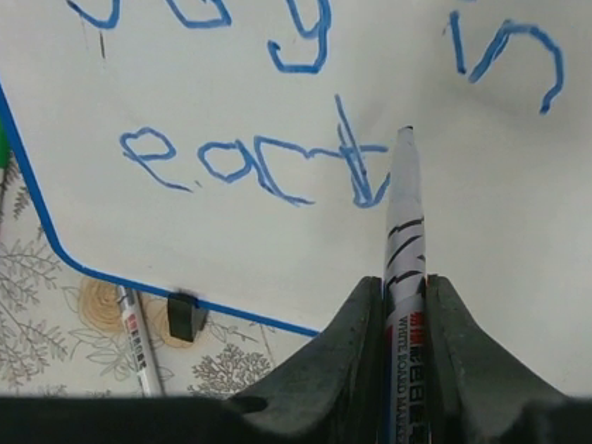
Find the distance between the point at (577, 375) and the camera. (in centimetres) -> about 26.1 cm
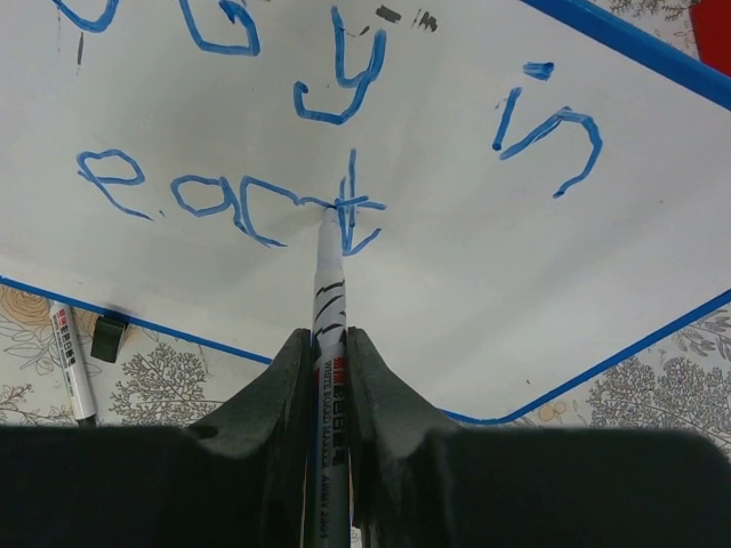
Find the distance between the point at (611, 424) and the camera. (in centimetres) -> about 35.0 cm
